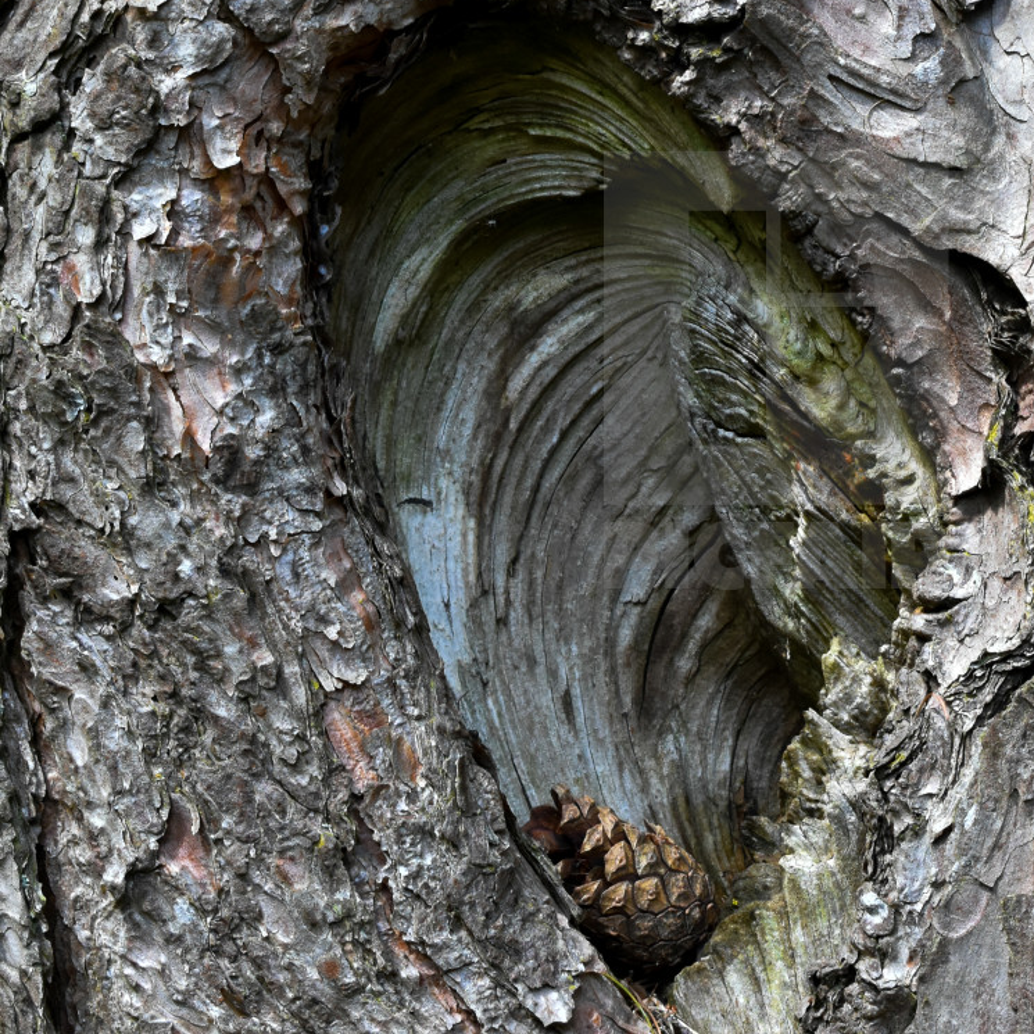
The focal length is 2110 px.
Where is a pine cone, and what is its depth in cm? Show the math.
Pixel: (625, 883)
Edge pixels: (546, 804), (696, 952)
Apparent size = √((696 − 546)² + (952 − 804)²) = 211 px
Physical size ≈ 5.5 cm
Depth = focal length × physical size / apparent size = 2110 × 5.5 / 211 = 55.0 cm
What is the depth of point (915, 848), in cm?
49.4
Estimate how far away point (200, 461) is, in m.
0.499
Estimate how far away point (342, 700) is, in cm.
50.2
